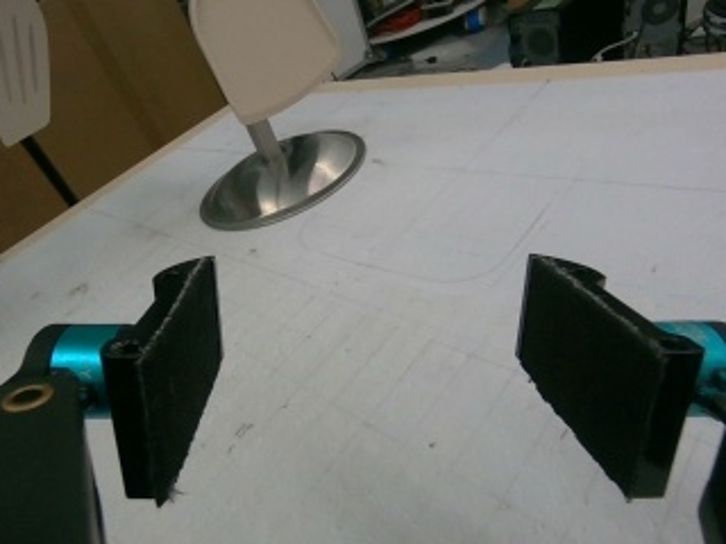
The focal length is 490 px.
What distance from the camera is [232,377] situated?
241mm

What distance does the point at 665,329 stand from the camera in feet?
0.26

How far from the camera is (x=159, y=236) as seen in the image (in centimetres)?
39.6

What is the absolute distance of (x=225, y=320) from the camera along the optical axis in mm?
280

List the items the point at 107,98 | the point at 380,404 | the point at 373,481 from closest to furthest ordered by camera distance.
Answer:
the point at 373,481, the point at 380,404, the point at 107,98

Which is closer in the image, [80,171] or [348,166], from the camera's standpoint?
[348,166]

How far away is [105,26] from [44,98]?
1732mm

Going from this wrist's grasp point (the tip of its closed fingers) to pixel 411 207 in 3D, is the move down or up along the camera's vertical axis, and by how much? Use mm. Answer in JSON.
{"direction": "up", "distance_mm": 47}

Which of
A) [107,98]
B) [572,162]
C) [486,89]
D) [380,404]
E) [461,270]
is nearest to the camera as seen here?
[380,404]

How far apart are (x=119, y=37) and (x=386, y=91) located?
1708 mm

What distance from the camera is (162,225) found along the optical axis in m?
0.41

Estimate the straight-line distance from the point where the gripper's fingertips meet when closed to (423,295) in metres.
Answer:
0.14

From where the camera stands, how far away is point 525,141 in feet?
1.08

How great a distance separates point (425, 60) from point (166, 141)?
1463 mm

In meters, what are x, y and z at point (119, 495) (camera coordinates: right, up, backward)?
(-0.106, -0.098, -0.205)

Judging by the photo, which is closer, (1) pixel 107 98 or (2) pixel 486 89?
(2) pixel 486 89

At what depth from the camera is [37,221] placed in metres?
1.72

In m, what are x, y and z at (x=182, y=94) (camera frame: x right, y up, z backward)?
(-0.737, 0.728, -1.951)

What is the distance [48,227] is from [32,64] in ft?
0.86

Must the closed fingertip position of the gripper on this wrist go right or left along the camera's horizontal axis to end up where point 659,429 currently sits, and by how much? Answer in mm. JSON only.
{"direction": "right", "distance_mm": 41}

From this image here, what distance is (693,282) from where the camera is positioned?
0.674ft

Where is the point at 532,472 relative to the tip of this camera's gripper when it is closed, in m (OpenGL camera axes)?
(0.056, -0.059, -0.053)

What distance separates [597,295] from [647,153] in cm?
23.8

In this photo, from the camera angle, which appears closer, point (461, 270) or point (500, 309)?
point (500, 309)

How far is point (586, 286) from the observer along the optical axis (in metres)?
0.09

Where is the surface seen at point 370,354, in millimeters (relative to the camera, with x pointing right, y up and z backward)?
(3, -38, -226)

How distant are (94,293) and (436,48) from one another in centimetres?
277.9
